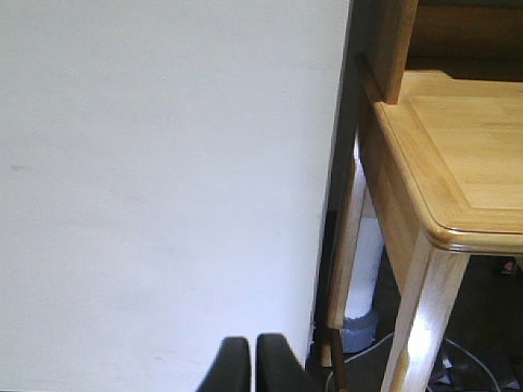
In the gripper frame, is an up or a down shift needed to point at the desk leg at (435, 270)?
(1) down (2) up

(1)

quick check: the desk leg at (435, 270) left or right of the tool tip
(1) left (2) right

(2)

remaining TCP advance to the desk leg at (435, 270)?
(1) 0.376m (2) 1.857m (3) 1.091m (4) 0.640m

(1)

